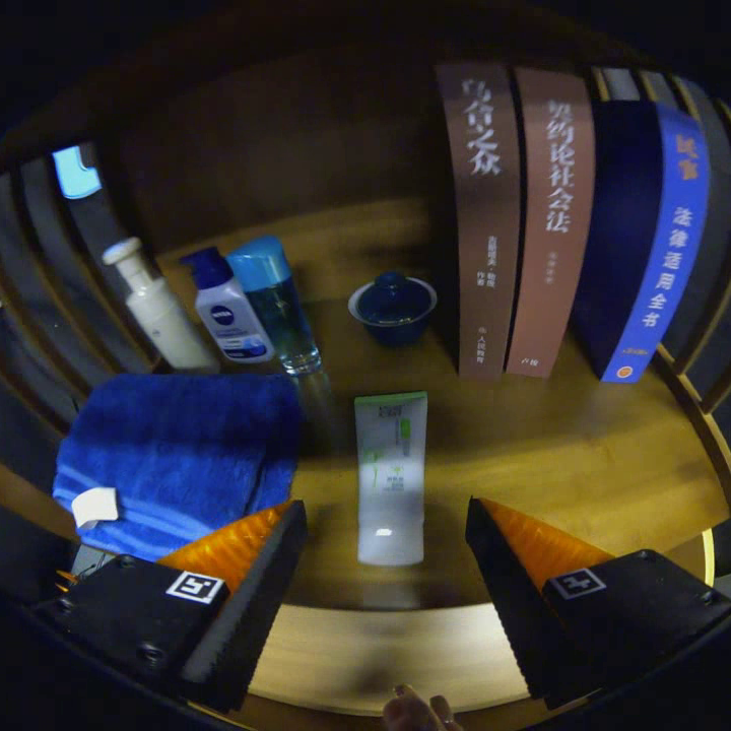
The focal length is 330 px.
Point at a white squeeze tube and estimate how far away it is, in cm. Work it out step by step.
Pixel: (391, 475)
Edge pixels: (358, 479), (424, 479)
Span in the image = 424 - 358 = 66 px
Actual span ≈ 4.2 cm
Depth = focal length * actual span / span in the image = 330 * 4.2 / 66 = 21.0 cm
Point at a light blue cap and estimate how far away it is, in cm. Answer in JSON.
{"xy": [260, 263], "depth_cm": 20.0}
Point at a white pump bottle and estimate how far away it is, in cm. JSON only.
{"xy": [156, 310], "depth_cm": 22.7}
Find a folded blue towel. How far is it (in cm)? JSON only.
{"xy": [177, 457], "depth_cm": 16.7}
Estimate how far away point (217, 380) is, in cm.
21.2
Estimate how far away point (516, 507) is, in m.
0.183
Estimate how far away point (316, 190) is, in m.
0.270
